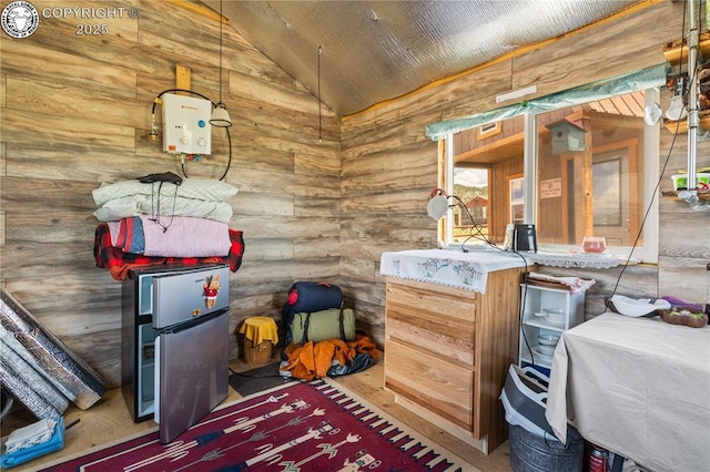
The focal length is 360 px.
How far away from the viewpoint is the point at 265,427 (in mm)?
2068

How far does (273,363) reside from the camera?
3.00m

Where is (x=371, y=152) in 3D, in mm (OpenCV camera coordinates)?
(151, -788, 3375)

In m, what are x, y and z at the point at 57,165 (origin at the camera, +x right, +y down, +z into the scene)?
(-1.95, -0.46, 2.35)

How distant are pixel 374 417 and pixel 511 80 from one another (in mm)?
2319

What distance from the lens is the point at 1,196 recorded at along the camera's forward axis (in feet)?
7.23

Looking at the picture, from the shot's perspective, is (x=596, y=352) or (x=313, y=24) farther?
(x=313, y=24)

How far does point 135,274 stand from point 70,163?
1039 millimetres

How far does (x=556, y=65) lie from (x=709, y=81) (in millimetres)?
786

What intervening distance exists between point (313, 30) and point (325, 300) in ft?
7.12

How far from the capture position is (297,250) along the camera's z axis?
11.2ft

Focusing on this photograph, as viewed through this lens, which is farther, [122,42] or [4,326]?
[122,42]

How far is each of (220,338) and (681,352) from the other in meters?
2.24

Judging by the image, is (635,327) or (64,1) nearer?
(635,327)

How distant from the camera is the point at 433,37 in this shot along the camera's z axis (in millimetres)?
2363

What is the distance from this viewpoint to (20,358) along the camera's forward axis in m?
2.04

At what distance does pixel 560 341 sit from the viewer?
1434mm

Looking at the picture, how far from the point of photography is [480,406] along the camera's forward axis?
1.83 meters

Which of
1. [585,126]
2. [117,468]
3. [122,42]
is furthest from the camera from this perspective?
[122,42]

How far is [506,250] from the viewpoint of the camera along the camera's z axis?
229cm

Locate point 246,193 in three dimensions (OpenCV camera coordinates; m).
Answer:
(-0.94, -0.37, 3.11)

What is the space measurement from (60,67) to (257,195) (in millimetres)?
1545

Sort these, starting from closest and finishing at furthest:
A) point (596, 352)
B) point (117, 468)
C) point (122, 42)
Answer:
1. point (596, 352)
2. point (117, 468)
3. point (122, 42)
